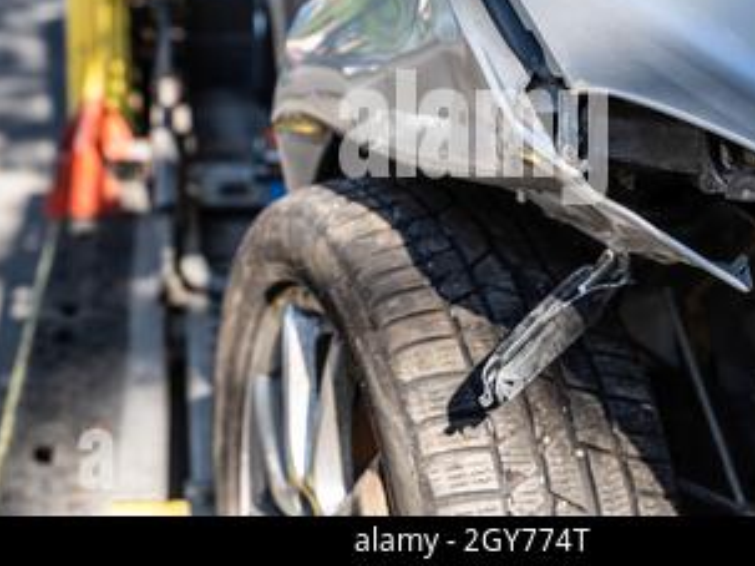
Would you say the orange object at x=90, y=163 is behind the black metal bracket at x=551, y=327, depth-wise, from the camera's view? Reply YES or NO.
YES.
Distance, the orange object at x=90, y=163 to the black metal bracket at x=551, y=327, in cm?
About 191.3 centimeters.
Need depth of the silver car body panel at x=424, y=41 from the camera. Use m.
About 2.004 meters.
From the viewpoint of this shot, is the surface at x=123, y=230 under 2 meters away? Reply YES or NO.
NO.
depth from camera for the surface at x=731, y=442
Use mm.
About 2207 millimeters.
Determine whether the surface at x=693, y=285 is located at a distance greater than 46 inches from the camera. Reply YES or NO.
YES.
